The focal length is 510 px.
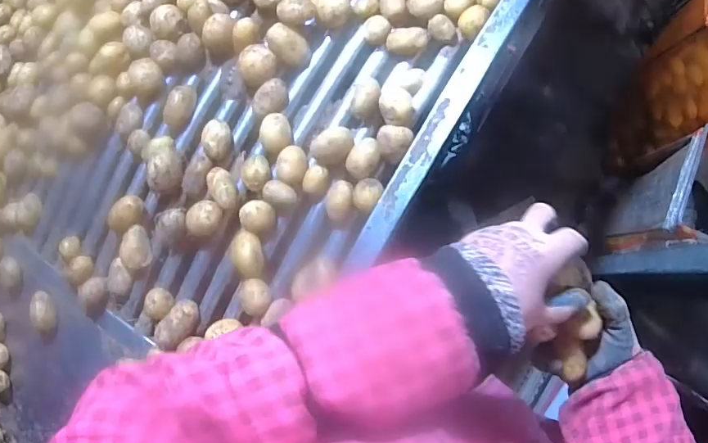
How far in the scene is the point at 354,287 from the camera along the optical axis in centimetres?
33.0

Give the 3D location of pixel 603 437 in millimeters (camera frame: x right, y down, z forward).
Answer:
(211, 180, 361)

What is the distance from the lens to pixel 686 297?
127.1cm

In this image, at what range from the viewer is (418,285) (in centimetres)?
31.5

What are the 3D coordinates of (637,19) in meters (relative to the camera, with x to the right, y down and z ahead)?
(0.857, -0.666, 1.312)

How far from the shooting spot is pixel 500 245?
34.3 centimetres

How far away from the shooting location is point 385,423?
30.0 centimetres

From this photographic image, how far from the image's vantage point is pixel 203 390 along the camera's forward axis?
280 mm

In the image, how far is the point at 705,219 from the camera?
37.27 inches

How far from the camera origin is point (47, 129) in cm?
57.4

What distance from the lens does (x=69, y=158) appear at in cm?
57.2
